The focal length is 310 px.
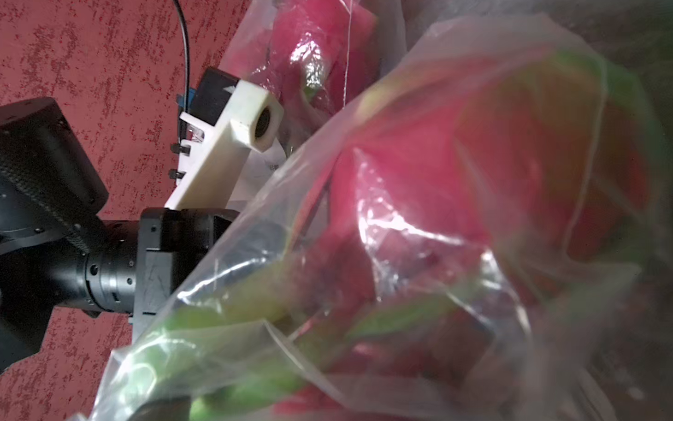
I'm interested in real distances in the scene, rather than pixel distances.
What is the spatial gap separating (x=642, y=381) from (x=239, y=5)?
2.470 feet

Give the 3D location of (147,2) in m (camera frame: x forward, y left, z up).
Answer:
(0.531, 0.347, 0.353)

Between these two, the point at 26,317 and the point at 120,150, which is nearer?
the point at 26,317

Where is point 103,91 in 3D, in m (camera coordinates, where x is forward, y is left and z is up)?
(0.509, 0.416, 0.199)

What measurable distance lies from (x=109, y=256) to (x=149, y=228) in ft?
0.184

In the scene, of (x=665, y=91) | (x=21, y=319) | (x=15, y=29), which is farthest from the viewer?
(x=15, y=29)

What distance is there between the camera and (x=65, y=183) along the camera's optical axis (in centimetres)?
14.9

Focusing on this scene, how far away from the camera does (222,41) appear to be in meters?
0.624

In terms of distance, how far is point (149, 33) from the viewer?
54.0cm

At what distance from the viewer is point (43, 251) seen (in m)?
0.168

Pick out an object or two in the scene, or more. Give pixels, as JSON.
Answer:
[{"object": "film", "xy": [341, 404]}]

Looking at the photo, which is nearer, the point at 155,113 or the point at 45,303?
the point at 45,303

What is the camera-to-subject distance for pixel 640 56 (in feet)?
0.474

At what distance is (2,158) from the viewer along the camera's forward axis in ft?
0.415

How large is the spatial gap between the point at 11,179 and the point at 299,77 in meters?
0.174

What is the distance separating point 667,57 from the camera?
5.39 inches

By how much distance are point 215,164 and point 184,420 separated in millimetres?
129

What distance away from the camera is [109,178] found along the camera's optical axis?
531 millimetres
